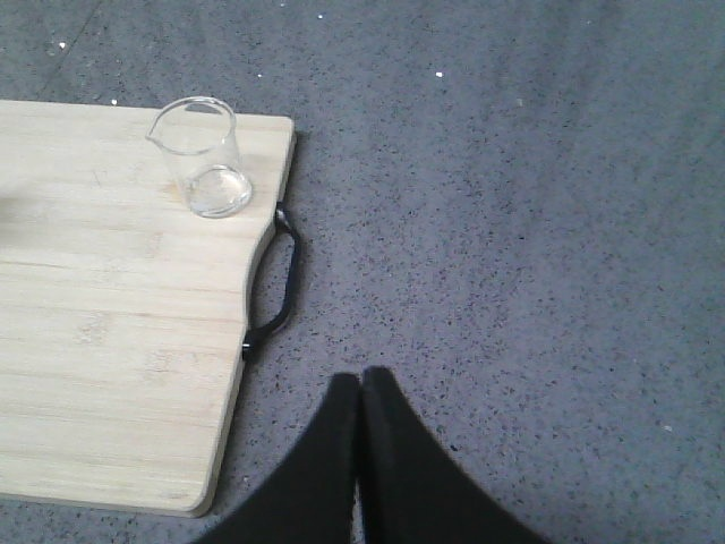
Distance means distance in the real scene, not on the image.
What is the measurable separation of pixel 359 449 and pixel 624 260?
31.9cm

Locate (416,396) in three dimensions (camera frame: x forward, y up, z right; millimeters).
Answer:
(305, -75, 27)

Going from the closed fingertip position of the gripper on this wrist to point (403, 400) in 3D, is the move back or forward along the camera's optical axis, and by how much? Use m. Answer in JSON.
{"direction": "back", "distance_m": 0.018}

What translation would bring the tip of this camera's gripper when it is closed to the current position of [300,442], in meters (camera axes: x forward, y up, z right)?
(-0.033, 0.004, -0.011)

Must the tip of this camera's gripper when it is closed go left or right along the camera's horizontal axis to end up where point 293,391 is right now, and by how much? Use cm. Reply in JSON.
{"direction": "left", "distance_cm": 4.1}

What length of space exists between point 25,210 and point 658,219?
420 mm

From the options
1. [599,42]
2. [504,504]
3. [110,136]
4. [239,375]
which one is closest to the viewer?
[504,504]

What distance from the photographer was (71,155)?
1.276ft

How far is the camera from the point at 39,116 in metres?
0.41

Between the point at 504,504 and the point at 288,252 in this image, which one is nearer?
the point at 504,504

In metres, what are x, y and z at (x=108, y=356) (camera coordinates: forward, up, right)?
(0.299, -0.052, -0.139)

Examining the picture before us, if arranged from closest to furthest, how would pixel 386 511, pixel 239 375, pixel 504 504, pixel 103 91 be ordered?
1. pixel 386 511
2. pixel 504 504
3. pixel 239 375
4. pixel 103 91

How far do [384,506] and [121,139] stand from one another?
39.1 cm

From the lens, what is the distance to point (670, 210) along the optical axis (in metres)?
0.39

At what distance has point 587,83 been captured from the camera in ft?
1.54

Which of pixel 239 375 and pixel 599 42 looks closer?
pixel 239 375

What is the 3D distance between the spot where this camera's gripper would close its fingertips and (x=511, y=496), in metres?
0.19

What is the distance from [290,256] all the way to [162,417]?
12.7 cm

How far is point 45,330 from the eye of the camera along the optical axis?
1.011ft

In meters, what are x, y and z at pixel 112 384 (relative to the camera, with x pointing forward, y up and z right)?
(0.289, -0.064, -0.132)

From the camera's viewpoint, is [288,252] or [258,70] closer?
[288,252]

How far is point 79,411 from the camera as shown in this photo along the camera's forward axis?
28.0 cm

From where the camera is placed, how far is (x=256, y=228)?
0.35 m

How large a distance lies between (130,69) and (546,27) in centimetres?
37.3

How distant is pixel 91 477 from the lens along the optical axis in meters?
0.26

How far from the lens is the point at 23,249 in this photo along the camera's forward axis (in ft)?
1.12

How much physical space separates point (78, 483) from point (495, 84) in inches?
15.97
